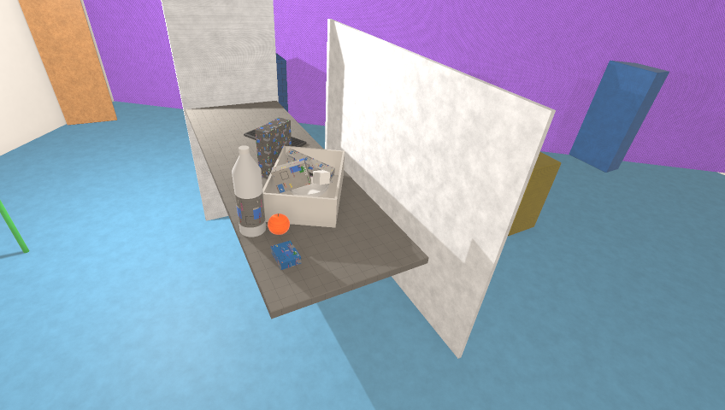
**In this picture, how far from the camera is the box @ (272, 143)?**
approx. 1.50m

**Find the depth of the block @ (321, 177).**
approx. 1.37m

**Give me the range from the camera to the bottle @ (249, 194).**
approx. 1.16m

